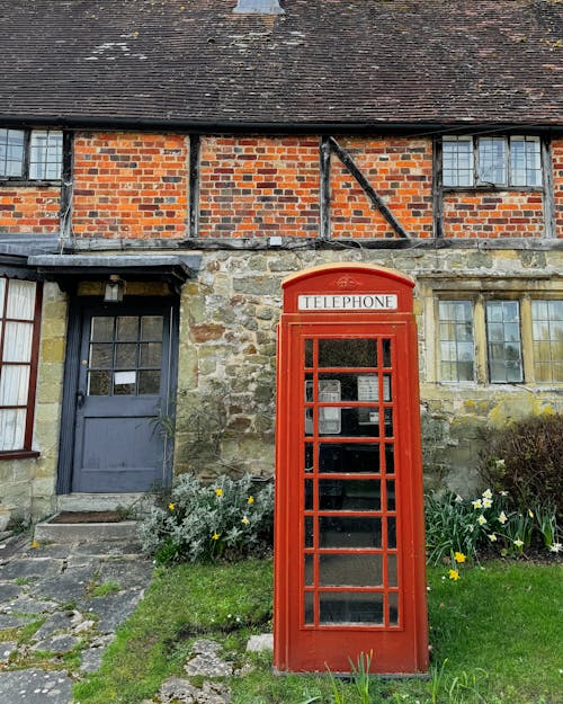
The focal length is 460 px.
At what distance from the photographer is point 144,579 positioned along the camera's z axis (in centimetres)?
426

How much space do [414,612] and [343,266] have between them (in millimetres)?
2171

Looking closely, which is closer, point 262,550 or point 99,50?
point 262,550

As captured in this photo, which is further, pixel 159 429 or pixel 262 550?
pixel 159 429

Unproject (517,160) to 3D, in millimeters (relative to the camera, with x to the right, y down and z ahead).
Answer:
(3237, -2627, 6250)

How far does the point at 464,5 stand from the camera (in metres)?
8.86

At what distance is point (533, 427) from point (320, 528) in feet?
11.3

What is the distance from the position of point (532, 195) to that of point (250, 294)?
402 cm

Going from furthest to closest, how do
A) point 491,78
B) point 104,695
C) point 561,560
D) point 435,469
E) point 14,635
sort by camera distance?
point 491,78
point 435,469
point 561,560
point 14,635
point 104,695

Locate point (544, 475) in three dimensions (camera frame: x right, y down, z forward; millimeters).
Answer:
(2690, 1267, 4660)

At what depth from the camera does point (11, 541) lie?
521 cm

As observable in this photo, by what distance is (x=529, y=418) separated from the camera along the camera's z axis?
5.46 meters

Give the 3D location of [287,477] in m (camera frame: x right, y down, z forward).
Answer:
(0.04, 0.79, 2.87)

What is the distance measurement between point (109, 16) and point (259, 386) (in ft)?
25.3

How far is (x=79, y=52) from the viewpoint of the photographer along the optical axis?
7477mm

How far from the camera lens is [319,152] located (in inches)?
243

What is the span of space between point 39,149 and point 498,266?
250 inches

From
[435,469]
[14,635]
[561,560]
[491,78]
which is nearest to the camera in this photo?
[14,635]

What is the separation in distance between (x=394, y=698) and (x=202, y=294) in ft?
15.2

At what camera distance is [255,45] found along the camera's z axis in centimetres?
766

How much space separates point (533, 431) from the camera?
5000 millimetres

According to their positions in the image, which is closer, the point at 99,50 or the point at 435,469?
the point at 435,469

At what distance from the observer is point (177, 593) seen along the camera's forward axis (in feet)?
12.8
